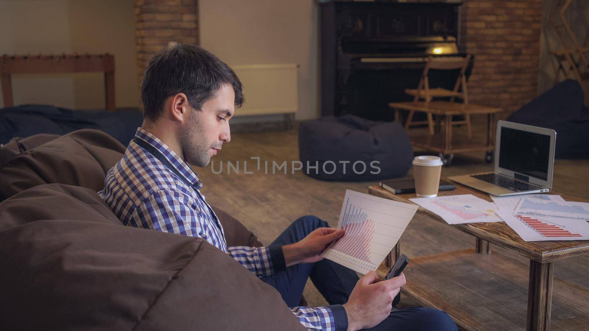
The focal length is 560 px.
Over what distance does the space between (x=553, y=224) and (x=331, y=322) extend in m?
0.81

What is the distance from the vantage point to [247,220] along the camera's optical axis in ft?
10.3

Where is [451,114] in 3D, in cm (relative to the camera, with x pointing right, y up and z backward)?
(123, 40, -436)

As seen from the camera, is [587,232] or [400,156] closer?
[587,232]

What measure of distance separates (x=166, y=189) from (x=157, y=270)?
35 centimetres

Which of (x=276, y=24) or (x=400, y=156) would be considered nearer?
(x=400, y=156)

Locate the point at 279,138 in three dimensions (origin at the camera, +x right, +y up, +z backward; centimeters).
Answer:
(-15, 28, -594)

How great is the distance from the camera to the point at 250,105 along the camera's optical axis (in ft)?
20.6

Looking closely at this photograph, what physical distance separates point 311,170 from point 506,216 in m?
2.57

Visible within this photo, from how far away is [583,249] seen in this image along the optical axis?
4.60ft

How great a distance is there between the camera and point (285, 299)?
158 centimetres

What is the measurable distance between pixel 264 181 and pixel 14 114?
81.4 inches

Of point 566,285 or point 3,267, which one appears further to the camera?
point 566,285

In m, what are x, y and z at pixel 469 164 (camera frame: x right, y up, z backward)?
(1.43, 0.00, -4.57)

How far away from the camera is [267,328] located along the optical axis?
872 millimetres

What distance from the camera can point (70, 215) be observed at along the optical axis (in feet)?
3.21

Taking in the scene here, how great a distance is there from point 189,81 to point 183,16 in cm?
502

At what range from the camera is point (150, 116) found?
1253mm

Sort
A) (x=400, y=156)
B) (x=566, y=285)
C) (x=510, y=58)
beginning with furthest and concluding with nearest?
(x=510, y=58) → (x=400, y=156) → (x=566, y=285)

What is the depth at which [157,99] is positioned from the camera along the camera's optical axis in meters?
1.23

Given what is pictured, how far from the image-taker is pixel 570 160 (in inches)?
185

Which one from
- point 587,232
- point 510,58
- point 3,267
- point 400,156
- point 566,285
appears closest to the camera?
point 3,267

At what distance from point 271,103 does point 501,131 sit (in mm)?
4415
